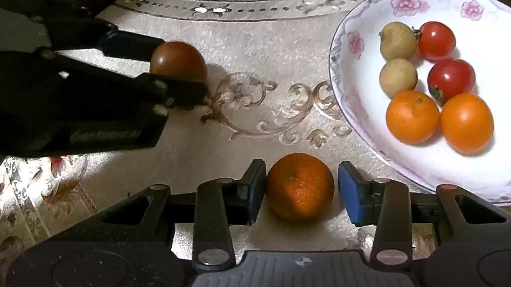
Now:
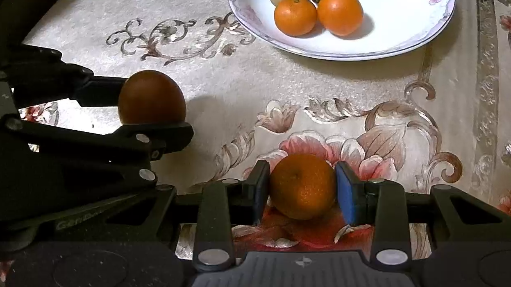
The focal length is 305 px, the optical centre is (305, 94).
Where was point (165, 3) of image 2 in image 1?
[238, 48]
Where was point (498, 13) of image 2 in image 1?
out of view
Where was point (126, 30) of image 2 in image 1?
hidden
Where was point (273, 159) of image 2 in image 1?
out of view
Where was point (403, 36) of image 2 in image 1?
out of view
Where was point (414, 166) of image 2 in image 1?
out of view
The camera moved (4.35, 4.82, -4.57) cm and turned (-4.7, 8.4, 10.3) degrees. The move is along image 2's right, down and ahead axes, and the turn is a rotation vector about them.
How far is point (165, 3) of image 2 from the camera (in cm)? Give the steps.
In image 1: (238, 48)
Lens distortion: too large to triangulate
Depth by eye: about 26.9 cm
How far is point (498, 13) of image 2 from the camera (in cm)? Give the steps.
In image 1: out of view, so can't triangulate
Depth by eye: about 24.2 cm
